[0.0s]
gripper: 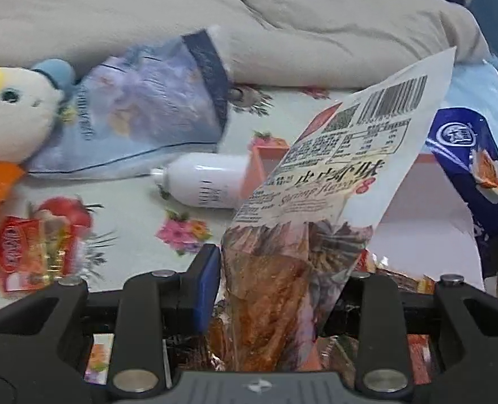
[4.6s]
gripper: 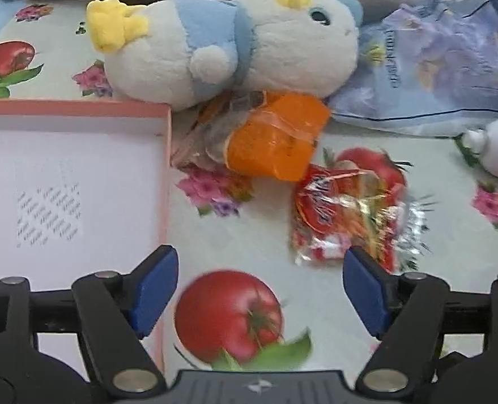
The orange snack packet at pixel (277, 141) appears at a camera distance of 30 centimetres.
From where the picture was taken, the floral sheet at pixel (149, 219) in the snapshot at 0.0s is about 45 centimetres away.
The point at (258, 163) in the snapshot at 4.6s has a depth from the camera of 29 centimetres.
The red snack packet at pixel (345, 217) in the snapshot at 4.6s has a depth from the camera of 31 centimetres.
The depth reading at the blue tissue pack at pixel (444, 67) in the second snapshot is 39 centimetres.
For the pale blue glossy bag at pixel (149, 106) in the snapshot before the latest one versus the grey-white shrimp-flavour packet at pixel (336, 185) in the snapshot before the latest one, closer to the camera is the grey-white shrimp-flavour packet.
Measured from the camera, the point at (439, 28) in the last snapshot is 38 centimetres away.
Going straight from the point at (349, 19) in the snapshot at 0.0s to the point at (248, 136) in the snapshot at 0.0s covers 39 centimetres.
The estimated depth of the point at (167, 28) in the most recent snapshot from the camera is 31 centimetres.
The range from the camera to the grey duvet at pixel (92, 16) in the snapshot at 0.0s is 55 centimetres.
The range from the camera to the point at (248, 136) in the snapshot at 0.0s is 56 centimetres.
